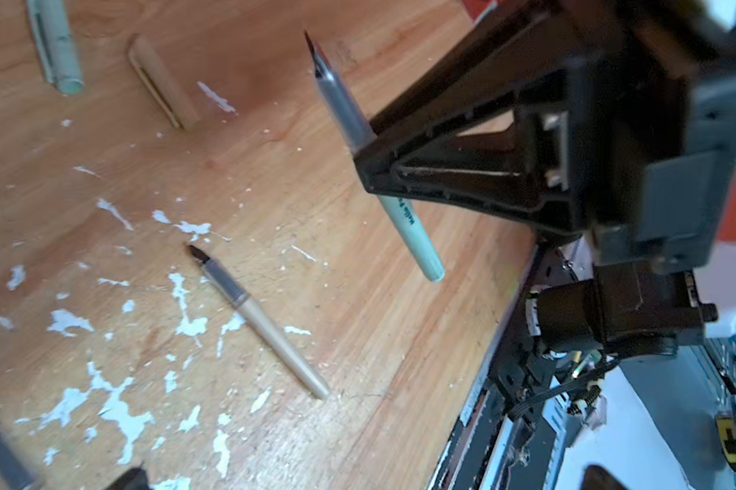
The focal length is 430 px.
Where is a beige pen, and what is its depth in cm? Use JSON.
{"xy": [246, 304], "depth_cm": 26.4}
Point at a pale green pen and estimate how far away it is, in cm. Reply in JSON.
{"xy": [352, 123], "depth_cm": 15.4}
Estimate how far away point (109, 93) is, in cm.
25.4
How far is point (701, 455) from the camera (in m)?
0.618
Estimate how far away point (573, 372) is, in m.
0.469
